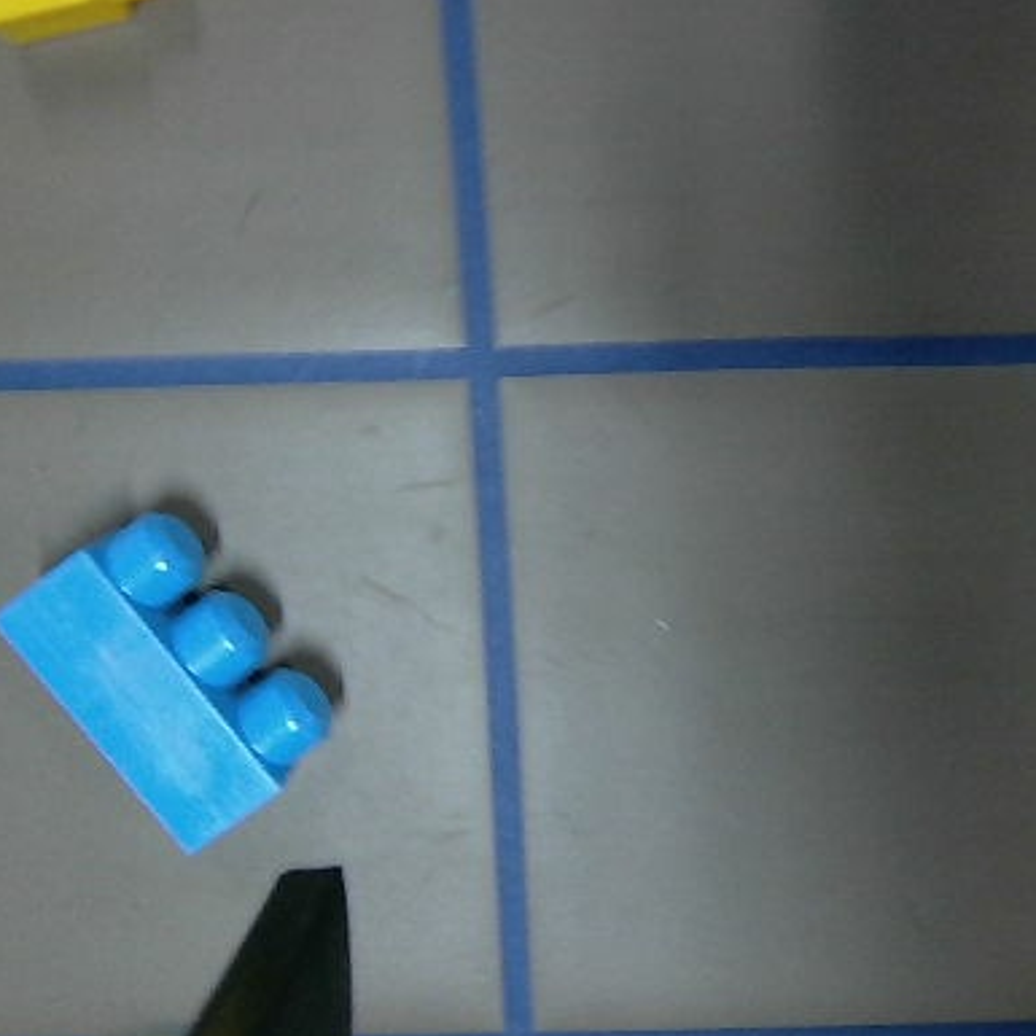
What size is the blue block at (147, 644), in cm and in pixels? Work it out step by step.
Real size ≈ 9.4 cm
Endpoints: (73, 554), (273, 798)
Apparent size = √((273 − 73)² + (798 − 554)²) = 315 px
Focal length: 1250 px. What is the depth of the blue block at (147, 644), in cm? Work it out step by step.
Depth = focal length × real size / apparent size = 1250 × 9.4 / 315 = 37.3 cm
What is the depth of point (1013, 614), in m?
0.382
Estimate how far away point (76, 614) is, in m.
0.368
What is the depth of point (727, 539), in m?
0.376
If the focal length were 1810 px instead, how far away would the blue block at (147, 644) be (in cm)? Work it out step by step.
Depth = focal length × real size / apparent size = 1810 × 9.4 / 315 = 54.0 cm
